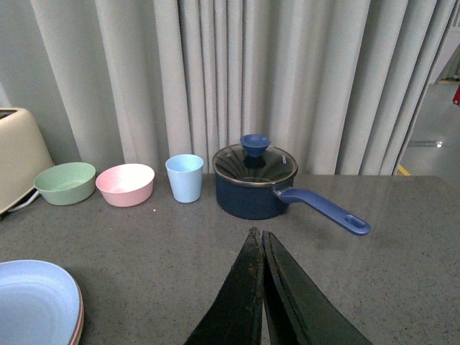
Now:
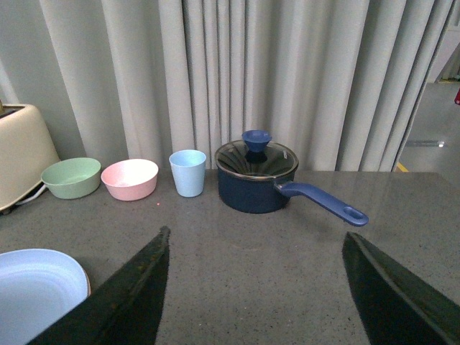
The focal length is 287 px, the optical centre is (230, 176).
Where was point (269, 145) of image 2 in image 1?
[268, 149]
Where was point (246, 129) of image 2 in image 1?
[244, 132]
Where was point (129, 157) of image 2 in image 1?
[125, 161]
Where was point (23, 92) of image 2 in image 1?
[15, 95]
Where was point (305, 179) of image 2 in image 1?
[305, 183]
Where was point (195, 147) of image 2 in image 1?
[192, 151]
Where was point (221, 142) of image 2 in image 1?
[219, 146]
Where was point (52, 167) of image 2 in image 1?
[45, 173]
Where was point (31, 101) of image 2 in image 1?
[23, 105]
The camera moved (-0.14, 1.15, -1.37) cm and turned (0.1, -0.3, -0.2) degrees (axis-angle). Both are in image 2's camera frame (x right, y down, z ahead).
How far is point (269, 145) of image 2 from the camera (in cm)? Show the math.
Same point in image 1: (268, 149)
Lens distortion: small
Corrected for the turn = (268, 149) rotated by (-0.1, 0.3, 0.2) degrees = (270, 150)
Parallax in y = 150 - 145 = 5 px, too small to triangulate
Estimated depth ≈ 63.2 cm
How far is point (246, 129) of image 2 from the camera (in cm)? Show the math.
Same point in image 1: (244, 132)
Lens distortion: small
Corrected for the turn = (244, 132) rotated by (-0.1, 0.3, 0.2) degrees = (246, 133)
Parallax in y = 133 - 129 = 4 px, too small to triangulate
Estimated depth ≈ 66.2 cm
